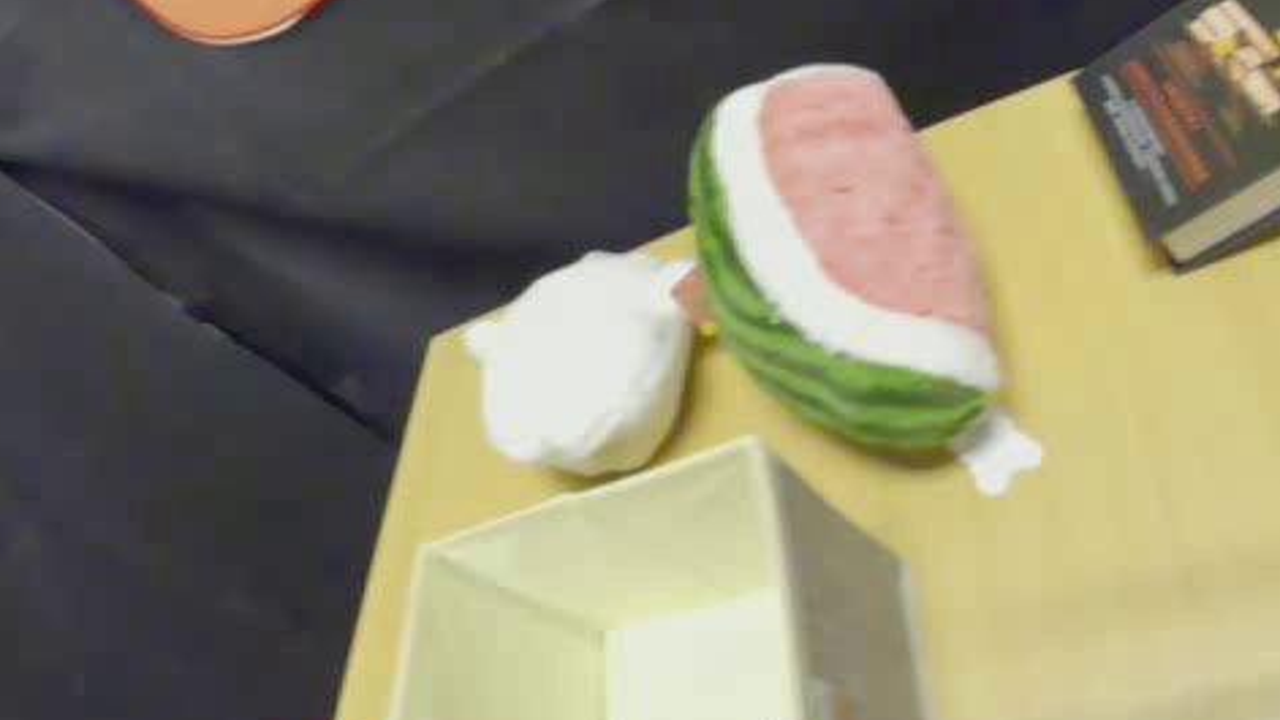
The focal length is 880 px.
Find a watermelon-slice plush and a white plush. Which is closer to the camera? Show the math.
Watermelon-slice plush: pixel (849, 267), depth ≈ 43.0 cm
White plush: pixel (585, 362), depth ≈ 56.1 cm
Depths: 43.0 < 56.1
Answer: watermelon-slice plush
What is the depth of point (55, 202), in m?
0.877
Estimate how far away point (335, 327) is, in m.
1.029
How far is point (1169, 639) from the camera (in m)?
0.315
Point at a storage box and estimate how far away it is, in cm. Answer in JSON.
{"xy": [849, 620], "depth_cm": 33.0}
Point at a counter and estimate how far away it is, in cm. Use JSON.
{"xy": [1216, 566], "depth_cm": 32.0}
